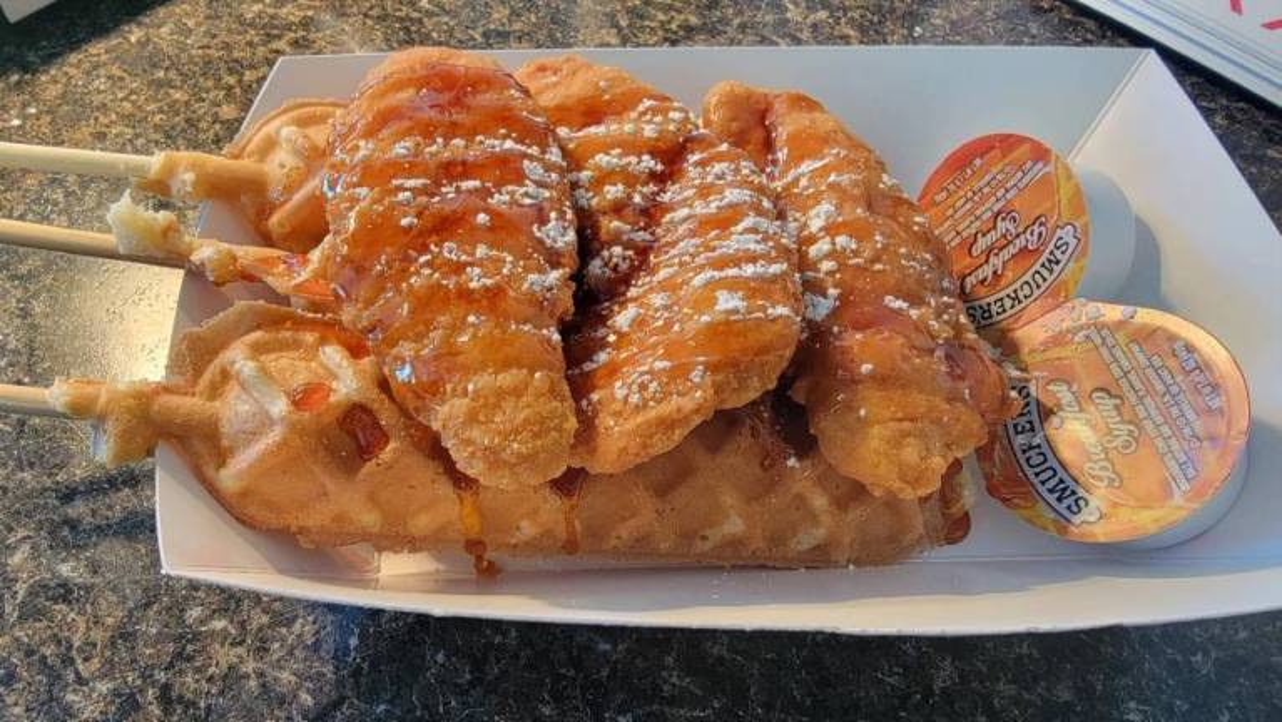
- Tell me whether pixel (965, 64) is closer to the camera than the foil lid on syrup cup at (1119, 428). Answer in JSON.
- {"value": false}
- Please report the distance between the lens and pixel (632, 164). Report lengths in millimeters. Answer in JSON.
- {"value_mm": 257}
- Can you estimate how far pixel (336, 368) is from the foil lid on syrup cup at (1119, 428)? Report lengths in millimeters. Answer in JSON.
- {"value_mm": 149}
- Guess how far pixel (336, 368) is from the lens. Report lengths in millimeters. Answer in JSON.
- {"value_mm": 250}
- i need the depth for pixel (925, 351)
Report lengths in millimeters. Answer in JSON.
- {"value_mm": 250}
